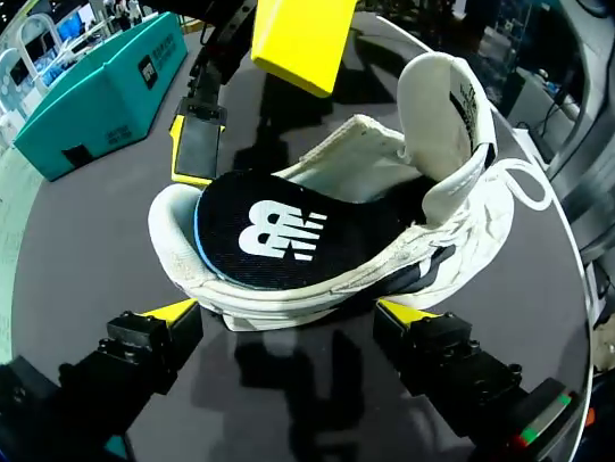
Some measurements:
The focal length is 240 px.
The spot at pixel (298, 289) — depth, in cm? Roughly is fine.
11 cm

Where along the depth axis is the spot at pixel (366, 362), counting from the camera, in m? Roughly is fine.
0.17 m

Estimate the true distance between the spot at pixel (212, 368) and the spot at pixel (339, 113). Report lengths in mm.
320 mm

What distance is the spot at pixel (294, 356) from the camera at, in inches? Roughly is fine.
7 in

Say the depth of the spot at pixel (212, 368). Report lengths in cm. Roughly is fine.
16 cm

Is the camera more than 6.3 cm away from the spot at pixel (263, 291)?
yes

